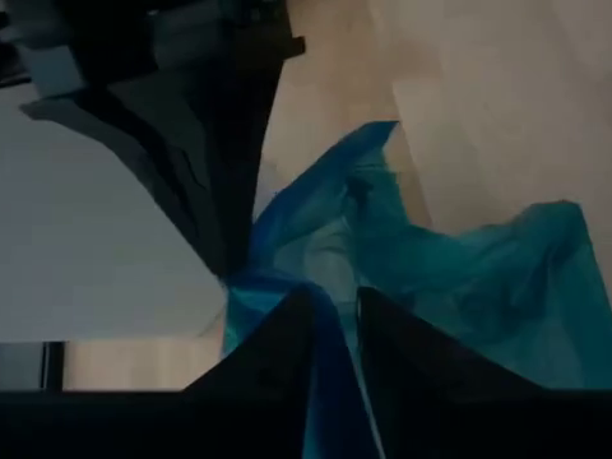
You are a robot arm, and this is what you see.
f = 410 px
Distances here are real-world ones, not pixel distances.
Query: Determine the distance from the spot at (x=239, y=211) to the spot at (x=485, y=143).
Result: 25.0 cm
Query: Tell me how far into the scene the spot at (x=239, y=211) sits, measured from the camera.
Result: 12.7 cm
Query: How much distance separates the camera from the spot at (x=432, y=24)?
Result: 36.5 cm
